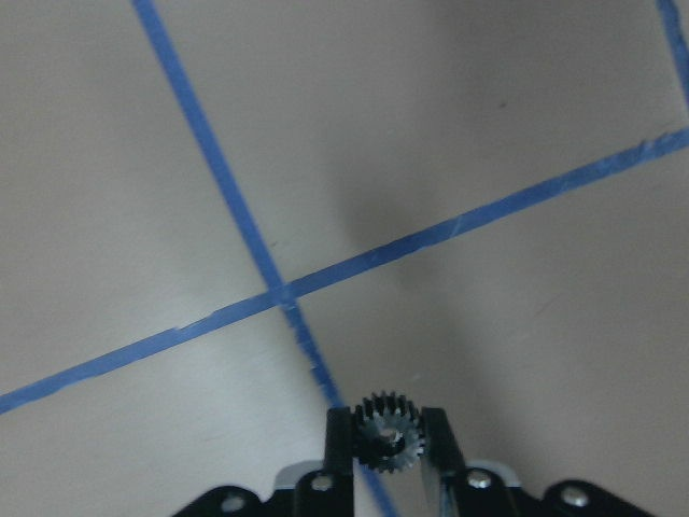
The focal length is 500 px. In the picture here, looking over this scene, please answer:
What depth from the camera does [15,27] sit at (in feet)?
0.809

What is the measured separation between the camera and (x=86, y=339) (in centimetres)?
28.0

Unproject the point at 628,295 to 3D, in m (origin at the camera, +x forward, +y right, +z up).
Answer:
(0.276, 0.155, -0.021)

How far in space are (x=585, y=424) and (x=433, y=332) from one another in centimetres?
10.8

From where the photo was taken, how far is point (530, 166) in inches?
10.38

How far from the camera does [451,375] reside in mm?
284

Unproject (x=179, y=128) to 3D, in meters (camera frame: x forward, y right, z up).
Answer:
(0.258, -0.088, 0.067)

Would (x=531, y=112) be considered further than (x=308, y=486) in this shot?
Yes

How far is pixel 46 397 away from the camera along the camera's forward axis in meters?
0.286

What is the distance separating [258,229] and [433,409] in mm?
150

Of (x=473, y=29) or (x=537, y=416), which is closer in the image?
(x=473, y=29)

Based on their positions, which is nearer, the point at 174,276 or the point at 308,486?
the point at 308,486

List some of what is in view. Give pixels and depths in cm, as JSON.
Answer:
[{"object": "small black bearing gear", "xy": [389, 436], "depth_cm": 15.4}]

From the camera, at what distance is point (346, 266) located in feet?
0.895

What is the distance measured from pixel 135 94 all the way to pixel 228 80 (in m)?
0.049

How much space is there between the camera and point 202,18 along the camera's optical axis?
24.8 centimetres

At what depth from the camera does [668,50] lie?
254mm

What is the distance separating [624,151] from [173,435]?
0.978 feet
